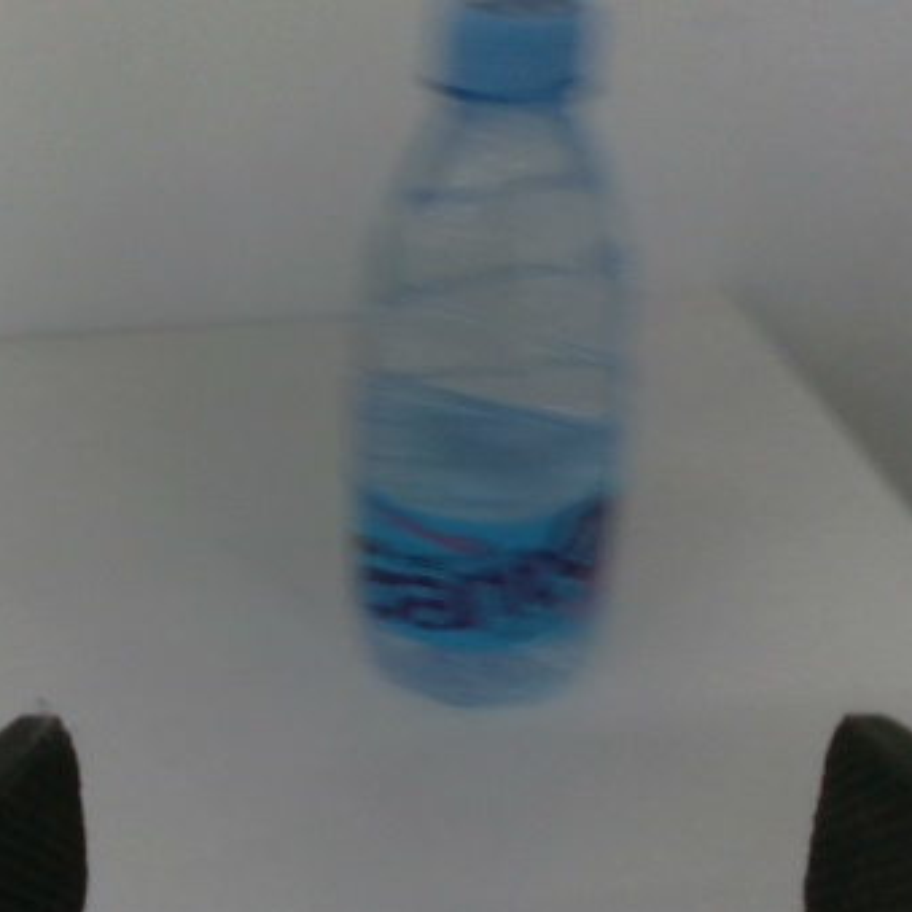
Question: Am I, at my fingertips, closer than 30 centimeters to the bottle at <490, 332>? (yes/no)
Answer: Yes

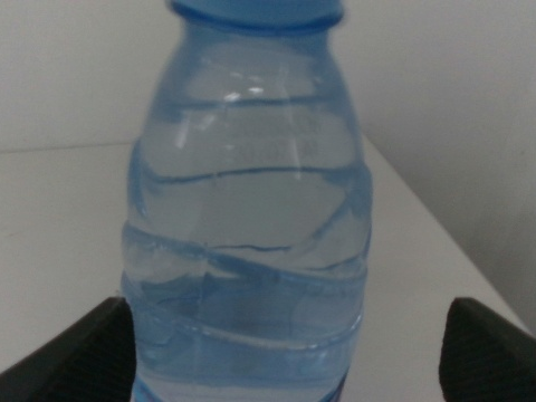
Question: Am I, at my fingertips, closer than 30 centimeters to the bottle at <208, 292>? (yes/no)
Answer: Yes

